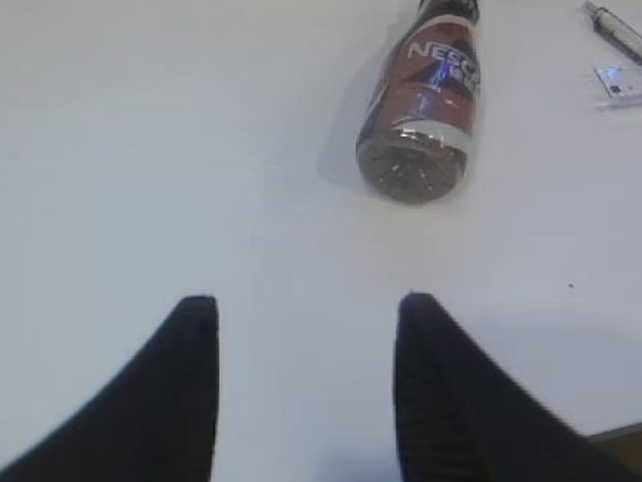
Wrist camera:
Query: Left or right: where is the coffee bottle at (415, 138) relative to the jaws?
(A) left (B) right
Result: B
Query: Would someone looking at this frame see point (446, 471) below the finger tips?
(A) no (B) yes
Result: B
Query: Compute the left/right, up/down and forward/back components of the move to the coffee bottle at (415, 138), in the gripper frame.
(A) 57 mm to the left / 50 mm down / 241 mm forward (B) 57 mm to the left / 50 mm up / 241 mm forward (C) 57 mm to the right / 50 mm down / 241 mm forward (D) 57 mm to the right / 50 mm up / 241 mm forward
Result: C
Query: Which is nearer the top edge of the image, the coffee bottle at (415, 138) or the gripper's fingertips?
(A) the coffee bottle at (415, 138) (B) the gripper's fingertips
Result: A
